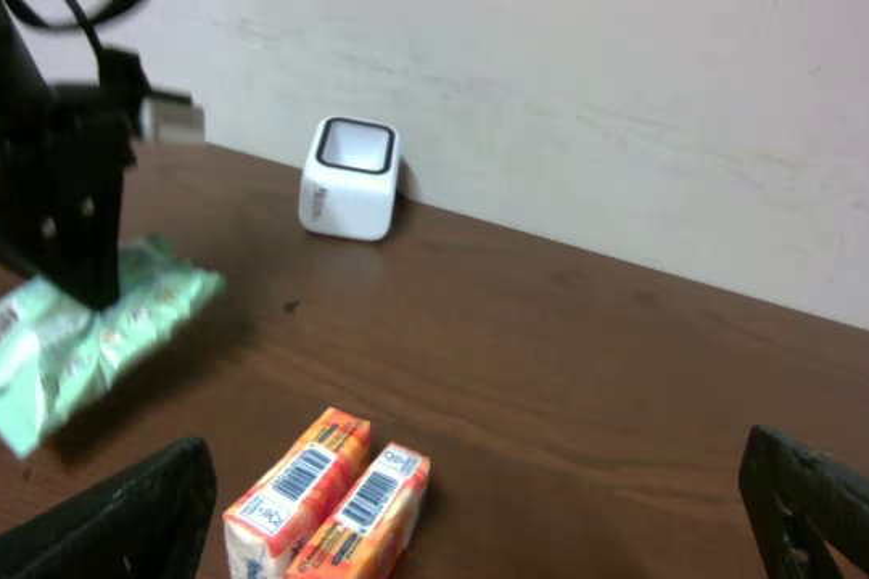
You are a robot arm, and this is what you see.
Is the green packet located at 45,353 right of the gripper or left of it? left
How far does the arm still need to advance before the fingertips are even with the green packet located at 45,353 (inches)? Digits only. 5.5
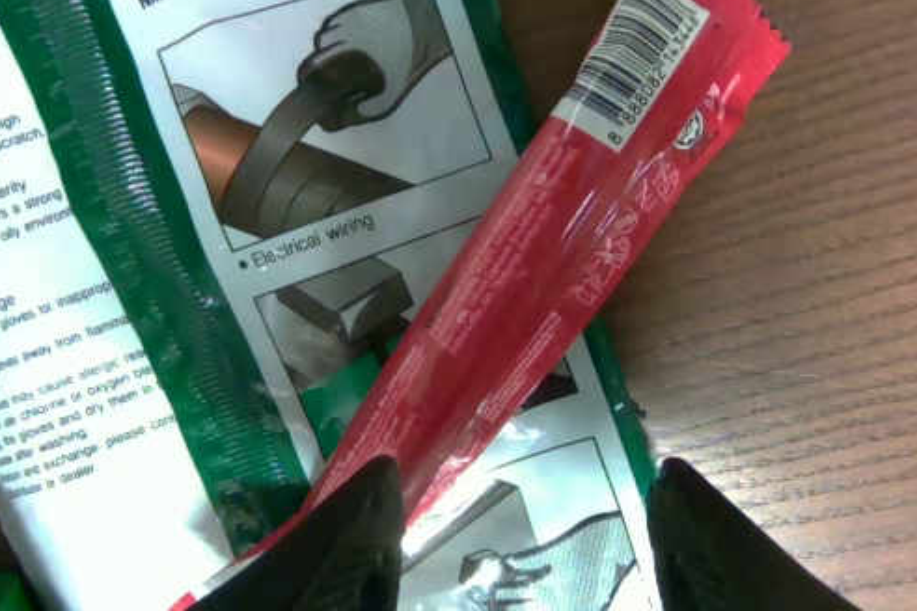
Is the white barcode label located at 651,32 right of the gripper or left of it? right
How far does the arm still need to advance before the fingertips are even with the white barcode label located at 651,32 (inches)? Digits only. 1.5
